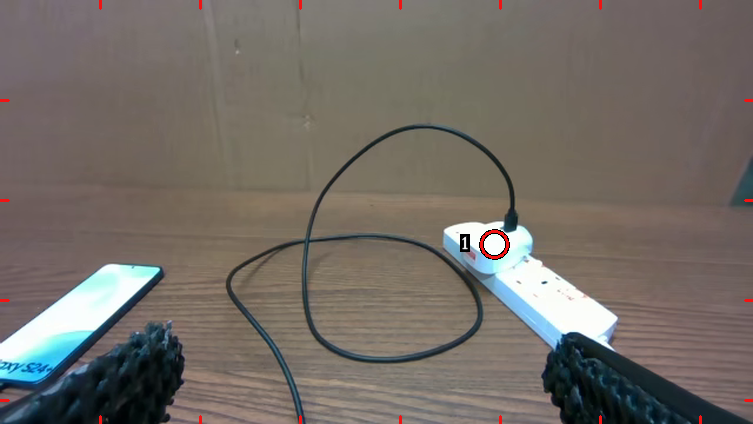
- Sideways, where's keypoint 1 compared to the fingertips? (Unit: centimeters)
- right by 12.1 centimetres
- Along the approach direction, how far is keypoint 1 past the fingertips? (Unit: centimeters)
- 26.6 centimetres
